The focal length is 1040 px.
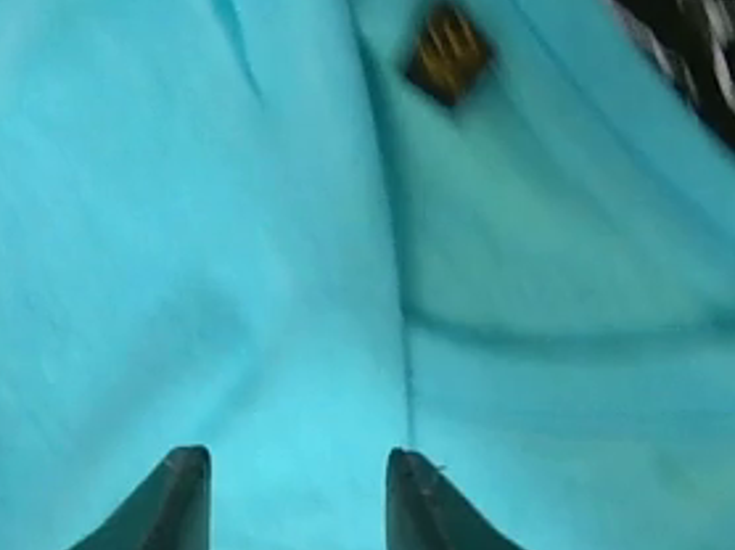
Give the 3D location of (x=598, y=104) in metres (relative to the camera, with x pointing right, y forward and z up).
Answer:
(0.041, 0.189, 0.030)

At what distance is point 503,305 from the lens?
0.682 feet

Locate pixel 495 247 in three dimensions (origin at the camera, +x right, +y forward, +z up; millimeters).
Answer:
(25, 204, 5)

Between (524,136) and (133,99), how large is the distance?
8.1cm

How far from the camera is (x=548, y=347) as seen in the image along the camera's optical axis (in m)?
0.207

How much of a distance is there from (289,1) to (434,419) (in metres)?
0.090

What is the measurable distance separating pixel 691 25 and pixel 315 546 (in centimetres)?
13.9

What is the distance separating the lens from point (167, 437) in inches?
9.57

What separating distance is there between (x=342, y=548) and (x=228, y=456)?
3.4 centimetres

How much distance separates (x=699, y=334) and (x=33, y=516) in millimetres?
174

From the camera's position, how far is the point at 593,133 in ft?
0.623

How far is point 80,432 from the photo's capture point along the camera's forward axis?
249 millimetres

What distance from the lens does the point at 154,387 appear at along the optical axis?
237 millimetres

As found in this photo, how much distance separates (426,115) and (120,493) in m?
0.124

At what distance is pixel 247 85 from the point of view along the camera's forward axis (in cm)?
20.5

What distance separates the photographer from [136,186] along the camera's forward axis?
22.0 cm

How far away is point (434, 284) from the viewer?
211mm

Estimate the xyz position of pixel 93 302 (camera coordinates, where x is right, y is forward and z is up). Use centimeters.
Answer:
(-6.2, 22.9, -0.6)
